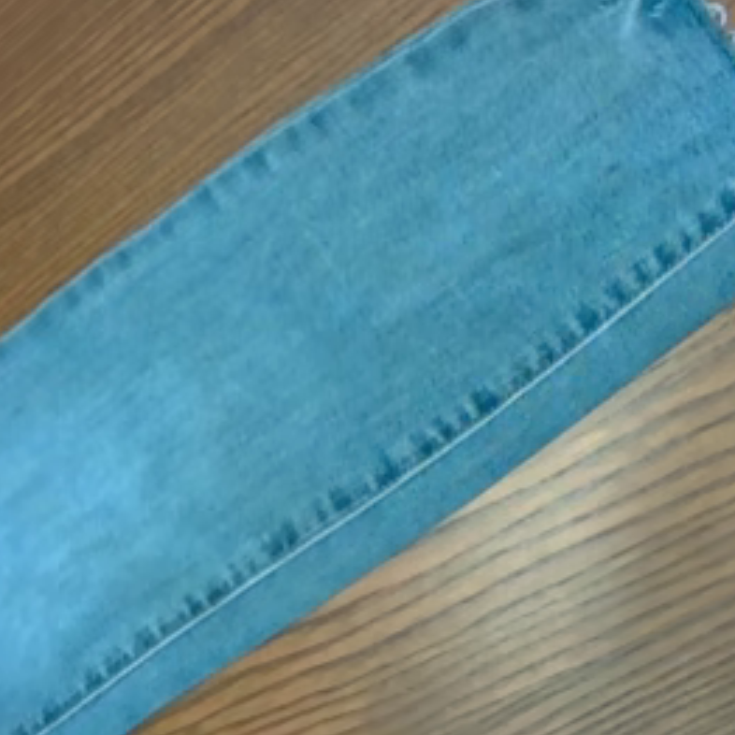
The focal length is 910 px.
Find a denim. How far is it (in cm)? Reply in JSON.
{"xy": [447, 256], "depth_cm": 33.1}
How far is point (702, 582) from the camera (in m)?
0.31
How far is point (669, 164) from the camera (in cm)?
30.5
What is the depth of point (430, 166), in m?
0.33
